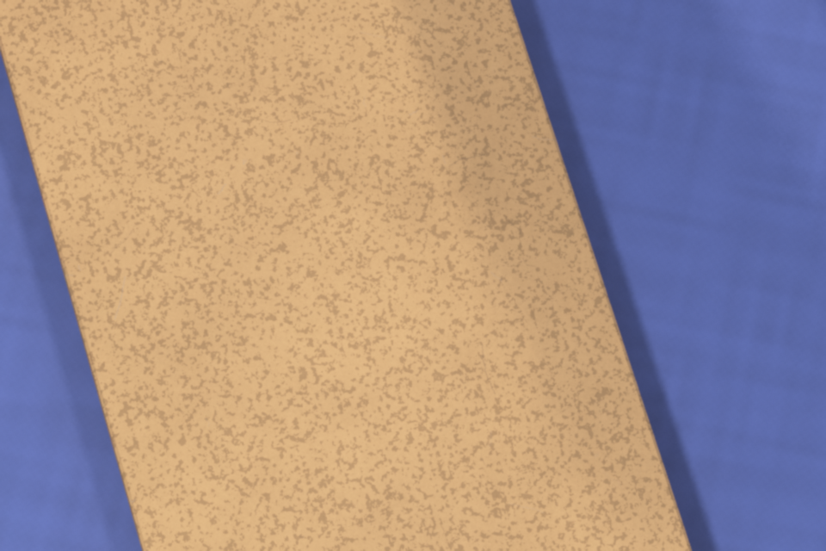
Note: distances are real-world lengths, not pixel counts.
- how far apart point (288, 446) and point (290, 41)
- Approximately 10.6 cm.
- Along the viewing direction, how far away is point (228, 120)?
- 81.4 cm from the camera.
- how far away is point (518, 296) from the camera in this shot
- Close to 80.5 cm.
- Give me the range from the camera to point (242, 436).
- 79.2 cm from the camera.
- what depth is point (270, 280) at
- Maybe 80.3 cm.
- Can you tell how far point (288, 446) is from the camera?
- Roughly 79.1 cm.
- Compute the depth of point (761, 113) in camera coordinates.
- Estimated at 84.5 cm.
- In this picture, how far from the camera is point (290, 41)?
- Looks like 82.1 cm.
